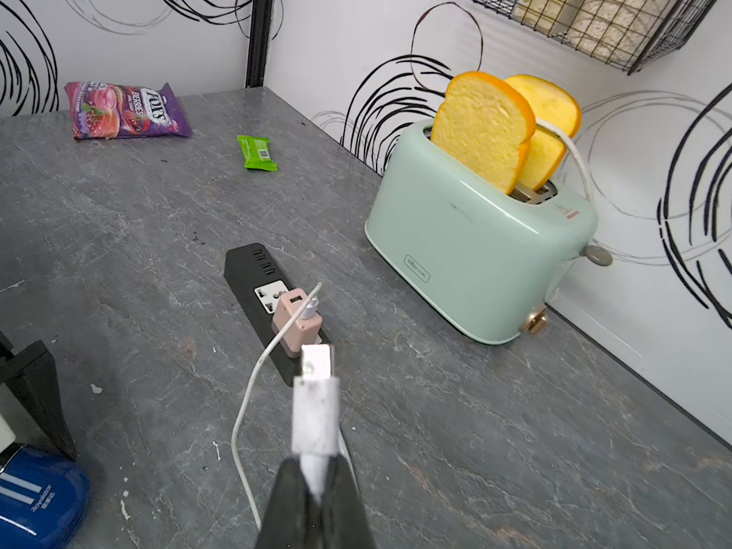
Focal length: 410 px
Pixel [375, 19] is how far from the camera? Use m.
Pixel [375, 19] is at a depth of 0.657 meters.
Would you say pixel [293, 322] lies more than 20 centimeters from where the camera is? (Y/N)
Y
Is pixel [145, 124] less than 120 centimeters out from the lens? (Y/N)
Y
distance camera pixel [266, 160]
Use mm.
Measured from the camera, pixel [266, 160] is 612 millimeters away.
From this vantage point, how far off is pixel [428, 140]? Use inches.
The depth of pixel [428, 140] is 18.0 inches.
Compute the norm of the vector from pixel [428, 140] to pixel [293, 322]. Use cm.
The real-world distance between pixel [428, 140] and pixel [293, 322] is approximately 24.7 centimeters.
